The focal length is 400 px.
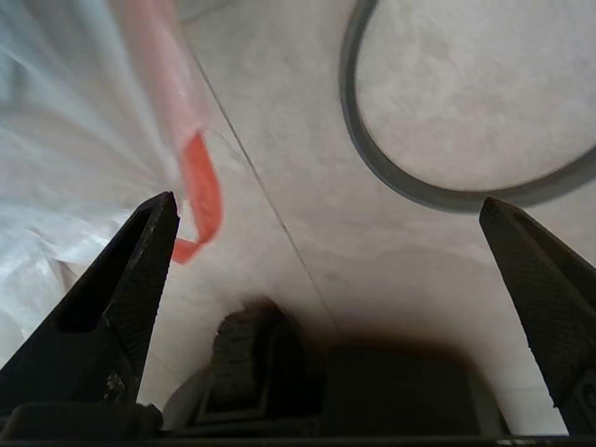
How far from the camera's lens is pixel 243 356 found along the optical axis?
1.415 feet

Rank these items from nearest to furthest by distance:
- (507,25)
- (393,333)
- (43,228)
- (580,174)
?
(507,25)
(580,174)
(43,228)
(393,333)

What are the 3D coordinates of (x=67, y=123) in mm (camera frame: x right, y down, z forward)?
(-207, -90, 354)

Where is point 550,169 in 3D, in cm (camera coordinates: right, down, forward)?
(22.8, -4.9, 36.0)

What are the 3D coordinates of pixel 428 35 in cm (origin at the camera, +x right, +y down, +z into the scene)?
(9.9, -14.3, 30.4)

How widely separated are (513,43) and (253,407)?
394 millimetres

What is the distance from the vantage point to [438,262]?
0.445 metres

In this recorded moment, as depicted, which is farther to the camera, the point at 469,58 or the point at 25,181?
the point at 25,181

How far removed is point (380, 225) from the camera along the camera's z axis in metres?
0.422

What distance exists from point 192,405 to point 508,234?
458 mm

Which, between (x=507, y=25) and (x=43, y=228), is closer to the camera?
(x=507, y=25)

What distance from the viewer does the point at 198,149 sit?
1.265 feet

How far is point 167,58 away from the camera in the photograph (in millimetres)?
334

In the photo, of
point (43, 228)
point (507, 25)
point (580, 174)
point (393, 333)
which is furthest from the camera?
point (393, 333)

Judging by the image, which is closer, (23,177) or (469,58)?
(469,58)

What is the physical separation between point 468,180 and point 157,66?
0.976 ft

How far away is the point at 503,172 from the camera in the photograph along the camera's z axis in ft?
1.208

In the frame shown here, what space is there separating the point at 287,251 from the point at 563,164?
28.4cm

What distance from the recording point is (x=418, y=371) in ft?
1.639

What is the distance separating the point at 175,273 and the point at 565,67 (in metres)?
0.452

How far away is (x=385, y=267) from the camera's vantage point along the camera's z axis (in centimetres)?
45.9

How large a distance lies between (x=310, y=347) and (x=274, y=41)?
407 millimetres

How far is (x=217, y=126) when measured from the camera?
0.371 metres
